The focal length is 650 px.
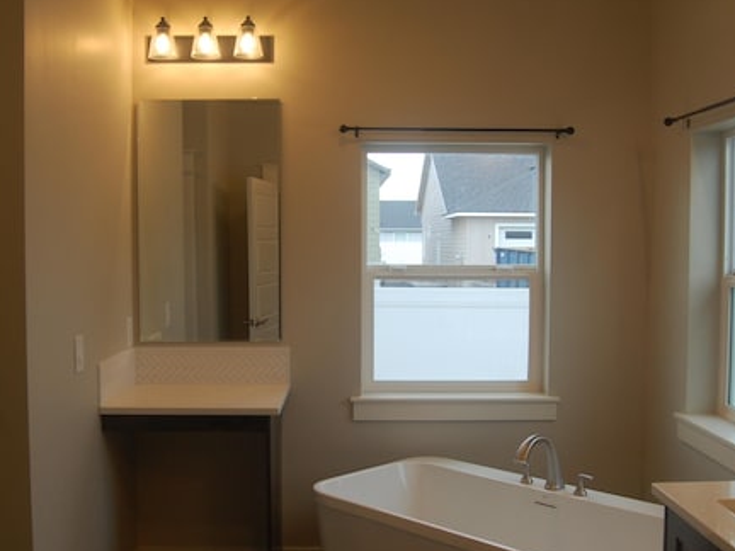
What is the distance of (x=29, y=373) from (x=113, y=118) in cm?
120

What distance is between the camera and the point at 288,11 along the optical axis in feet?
9.64

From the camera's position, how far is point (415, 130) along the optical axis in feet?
9.77

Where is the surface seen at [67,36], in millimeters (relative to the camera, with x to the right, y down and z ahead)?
(-1037, -825, 2203)

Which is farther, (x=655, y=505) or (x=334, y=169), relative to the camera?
(x=334, y=169)

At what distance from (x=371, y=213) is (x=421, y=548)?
151 centimetres

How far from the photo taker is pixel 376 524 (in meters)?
2.32

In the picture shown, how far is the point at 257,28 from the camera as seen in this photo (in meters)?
2.94

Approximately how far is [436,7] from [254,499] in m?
2.45

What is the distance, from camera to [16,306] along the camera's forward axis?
191 centimetres

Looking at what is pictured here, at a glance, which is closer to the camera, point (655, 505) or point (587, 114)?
point (655, 505)

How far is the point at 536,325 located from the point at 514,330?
4.2 inches

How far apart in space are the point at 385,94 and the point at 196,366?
1.54m

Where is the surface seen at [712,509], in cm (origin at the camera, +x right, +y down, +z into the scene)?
(82, 56, 158)

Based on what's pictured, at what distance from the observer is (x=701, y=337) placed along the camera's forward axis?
2729mm

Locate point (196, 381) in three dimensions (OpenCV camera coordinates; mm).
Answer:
(-796, 493, 2999)

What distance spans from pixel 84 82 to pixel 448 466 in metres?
2.13

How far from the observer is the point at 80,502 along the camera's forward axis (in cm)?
237

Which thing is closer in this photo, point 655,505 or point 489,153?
point 655,505

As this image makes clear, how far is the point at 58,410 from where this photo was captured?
2.16 metres

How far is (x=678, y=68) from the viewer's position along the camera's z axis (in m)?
2.78
